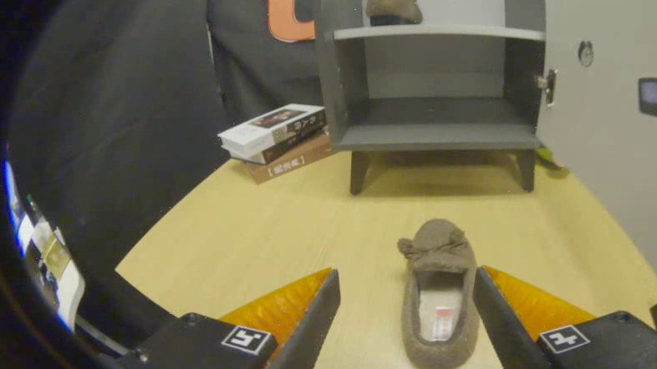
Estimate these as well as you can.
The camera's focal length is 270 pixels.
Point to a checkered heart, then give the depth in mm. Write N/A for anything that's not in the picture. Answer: N/A
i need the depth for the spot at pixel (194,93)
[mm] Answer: 863
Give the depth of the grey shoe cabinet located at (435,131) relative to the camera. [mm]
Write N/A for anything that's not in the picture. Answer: 417
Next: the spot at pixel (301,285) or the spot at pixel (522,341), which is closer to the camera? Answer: spot at pixel (522,341)
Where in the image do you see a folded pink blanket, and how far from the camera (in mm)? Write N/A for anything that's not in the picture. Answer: N/A
